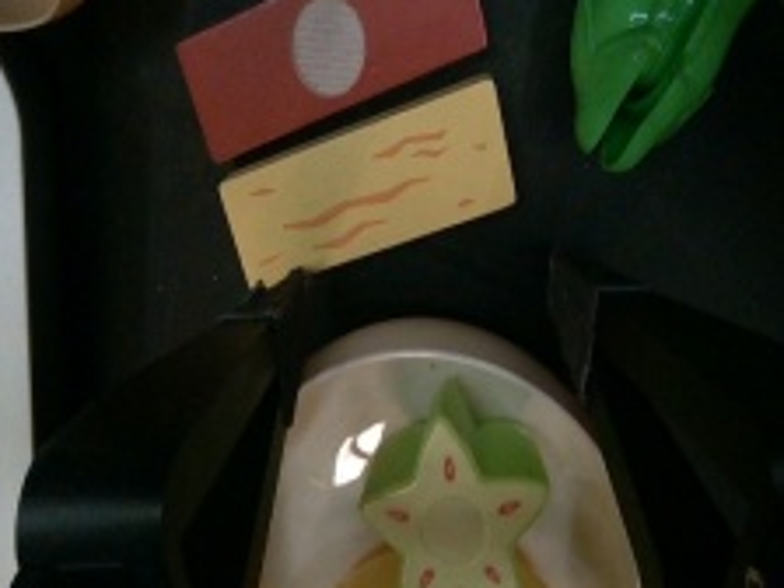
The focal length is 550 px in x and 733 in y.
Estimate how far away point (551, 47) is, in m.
0.141
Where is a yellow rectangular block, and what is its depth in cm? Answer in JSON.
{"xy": [439, 162], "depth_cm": 14.3}
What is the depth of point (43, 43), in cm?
15.5
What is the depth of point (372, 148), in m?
0.144
